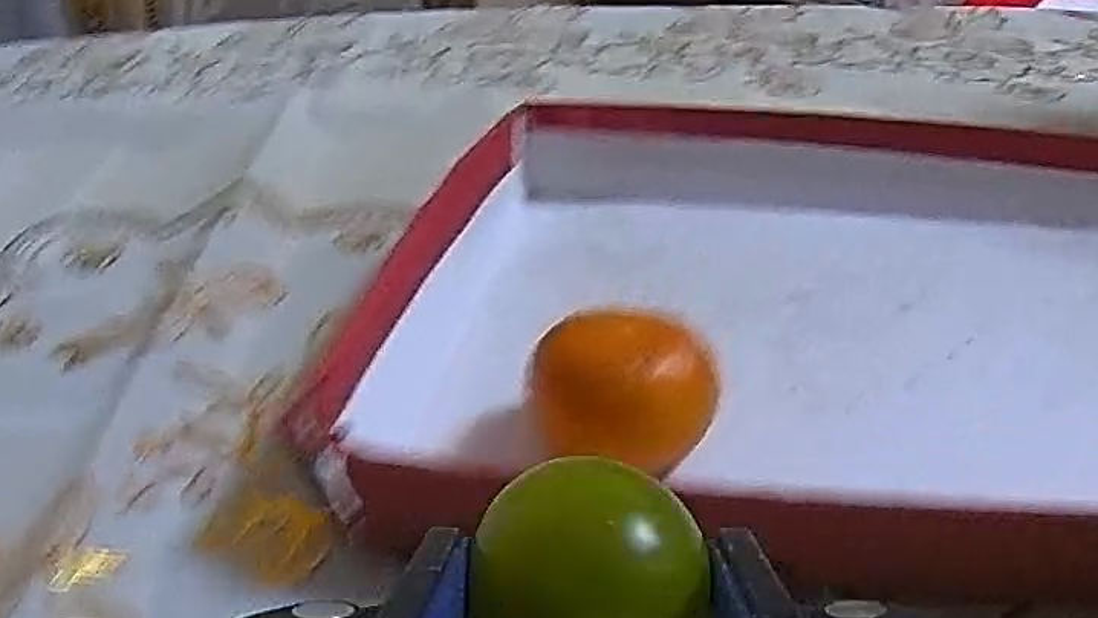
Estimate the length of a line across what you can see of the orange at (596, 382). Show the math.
Real span ≈ 4.5 cm
Opposite edges: (527, 370), (717, 405)
Span in the image = √((717 − 527)² + (405 − 370)²) = 193 px
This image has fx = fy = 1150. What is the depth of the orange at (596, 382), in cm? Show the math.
Distance from the camera = focal length × real span / span in the image = 1150 × 4.5 / 193 = 26.8 cm
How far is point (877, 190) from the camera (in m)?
0.384
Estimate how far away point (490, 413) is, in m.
0.294
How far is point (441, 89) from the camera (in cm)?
51.3
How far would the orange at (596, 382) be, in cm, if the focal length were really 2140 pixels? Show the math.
Distance from the camera = focal length × real span / span in the image = 2140 × 4.5 / 193 = 49.9 cm
